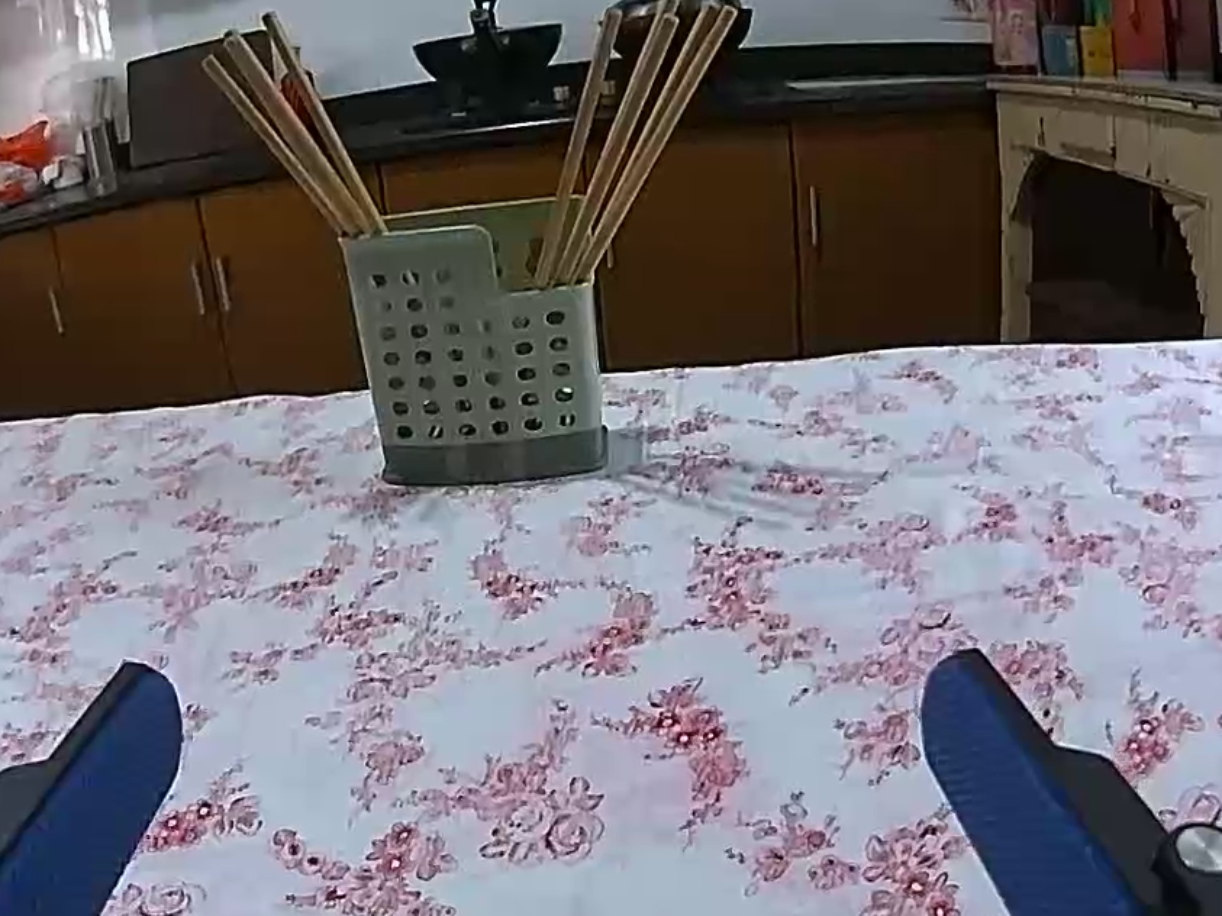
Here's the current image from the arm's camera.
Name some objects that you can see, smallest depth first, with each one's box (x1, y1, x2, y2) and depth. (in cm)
brown wooden cabinet: [790, 103, 1000, 355], 156.3 cm
brown wooden cabinet: [597, 126, 797, 370], 163.1 cm
brown wooden cabinet: [200, 180, 364, 396], 169.2 cm
brown wooden cabinet: [54, 199, 232, 412], 172.9 cm

